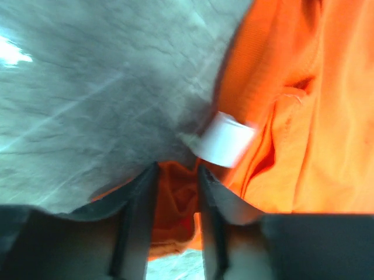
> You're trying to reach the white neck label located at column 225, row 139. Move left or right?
right
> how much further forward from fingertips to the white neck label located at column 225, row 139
approx. 0.009 metres
